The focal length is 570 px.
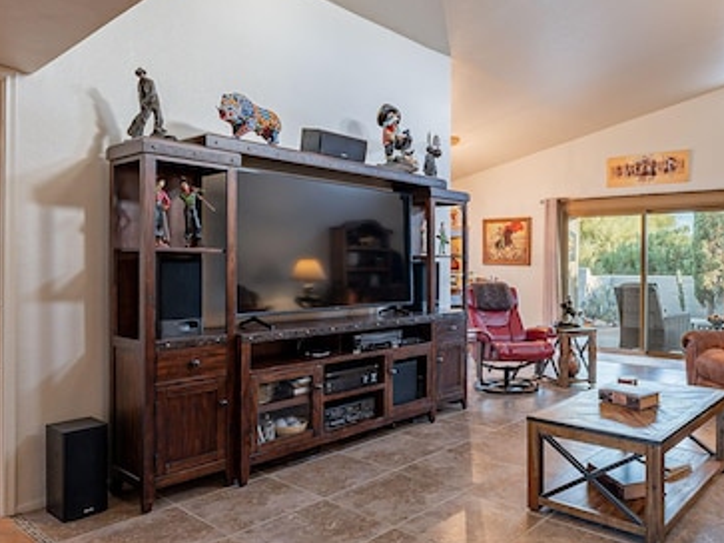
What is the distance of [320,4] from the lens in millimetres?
4118

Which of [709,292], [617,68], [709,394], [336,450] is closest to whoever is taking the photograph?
[709,394]

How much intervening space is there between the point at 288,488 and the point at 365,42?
3144mm

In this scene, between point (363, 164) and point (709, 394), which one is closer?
point (709, 394)

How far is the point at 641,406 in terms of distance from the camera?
2.59 metres

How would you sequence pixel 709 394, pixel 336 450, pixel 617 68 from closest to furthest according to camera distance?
pixel 709 394 < pixel 336 450 < pixel 617 68

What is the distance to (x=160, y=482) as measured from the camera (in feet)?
9.84

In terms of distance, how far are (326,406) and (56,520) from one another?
142 centimetres

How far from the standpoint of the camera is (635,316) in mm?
6868

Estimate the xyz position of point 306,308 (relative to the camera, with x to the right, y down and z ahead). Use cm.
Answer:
(-32, 23, 372)

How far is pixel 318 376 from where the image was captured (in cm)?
350

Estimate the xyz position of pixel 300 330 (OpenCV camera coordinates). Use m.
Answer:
(-0.33, 0.34, 3.46)

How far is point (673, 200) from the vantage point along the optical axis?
638cm

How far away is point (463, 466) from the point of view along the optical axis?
129 inches

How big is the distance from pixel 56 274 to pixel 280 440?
4.64 ft

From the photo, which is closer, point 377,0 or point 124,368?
point 124,368

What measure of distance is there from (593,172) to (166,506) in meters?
6.18

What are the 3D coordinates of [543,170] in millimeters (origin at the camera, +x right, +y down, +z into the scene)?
(2540, -1406, 7630)

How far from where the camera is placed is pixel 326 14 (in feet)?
13.6

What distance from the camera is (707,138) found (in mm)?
6056

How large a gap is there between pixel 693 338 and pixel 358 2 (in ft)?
11.8

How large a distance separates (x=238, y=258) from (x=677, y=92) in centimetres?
528

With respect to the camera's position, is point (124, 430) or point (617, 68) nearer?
point (124, 430)
